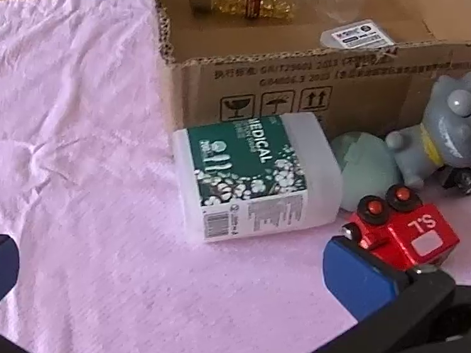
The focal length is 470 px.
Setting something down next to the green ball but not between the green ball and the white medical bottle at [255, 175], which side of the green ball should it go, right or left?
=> right
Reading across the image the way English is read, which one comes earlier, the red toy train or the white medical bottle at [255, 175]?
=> the white medical bottle
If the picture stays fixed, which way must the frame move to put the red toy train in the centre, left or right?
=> right
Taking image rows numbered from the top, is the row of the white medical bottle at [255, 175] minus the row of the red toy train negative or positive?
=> negative
